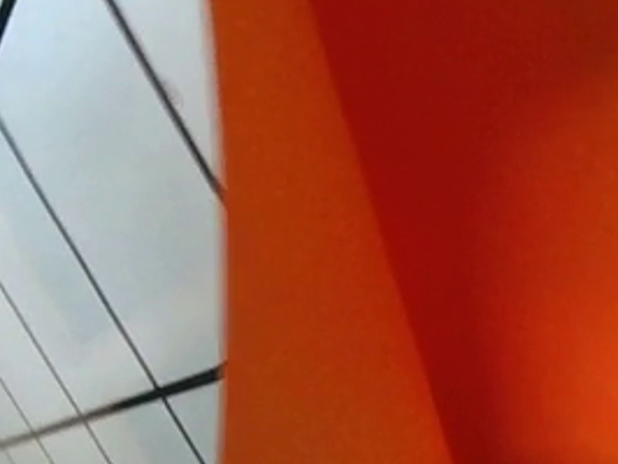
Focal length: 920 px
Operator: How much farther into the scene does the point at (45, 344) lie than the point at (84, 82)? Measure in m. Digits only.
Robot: 0.138
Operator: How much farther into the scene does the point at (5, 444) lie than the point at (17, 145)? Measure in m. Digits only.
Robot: 0.255
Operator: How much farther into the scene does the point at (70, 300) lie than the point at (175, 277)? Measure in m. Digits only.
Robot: 0.074
